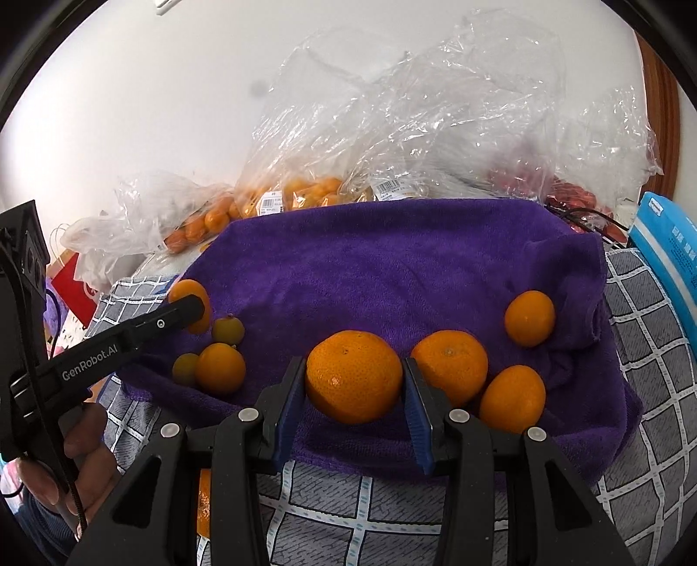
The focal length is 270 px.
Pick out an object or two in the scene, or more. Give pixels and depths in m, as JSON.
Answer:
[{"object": "mandarin", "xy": [353, 376], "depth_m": 0.098}, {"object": "purple towel", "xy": [391, 270], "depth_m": 0.210}, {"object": "small fruit", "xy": [220, 368], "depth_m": 0.144}]

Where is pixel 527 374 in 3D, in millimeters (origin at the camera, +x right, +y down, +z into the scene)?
(79, 35, 99)

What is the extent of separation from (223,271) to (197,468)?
0.223 meters

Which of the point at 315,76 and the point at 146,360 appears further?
the point at 315,76

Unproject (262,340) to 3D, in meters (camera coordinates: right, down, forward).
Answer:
(-0.067, 0.032, 0.188)

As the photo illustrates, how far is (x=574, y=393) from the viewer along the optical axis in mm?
101

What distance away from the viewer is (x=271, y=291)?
0.227m

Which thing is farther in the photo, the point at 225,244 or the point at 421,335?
the point at 225,244

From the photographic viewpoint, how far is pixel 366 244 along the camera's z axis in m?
0.242

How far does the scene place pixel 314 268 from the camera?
237 mm

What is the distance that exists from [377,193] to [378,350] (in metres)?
0.201

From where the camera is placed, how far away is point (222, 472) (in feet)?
0.165

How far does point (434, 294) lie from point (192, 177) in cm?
49.7

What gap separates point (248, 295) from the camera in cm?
23.0

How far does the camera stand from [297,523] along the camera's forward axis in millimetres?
95

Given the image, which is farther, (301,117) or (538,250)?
(301,117)

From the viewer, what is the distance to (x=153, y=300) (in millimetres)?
279

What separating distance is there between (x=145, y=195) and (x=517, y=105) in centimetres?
42.1
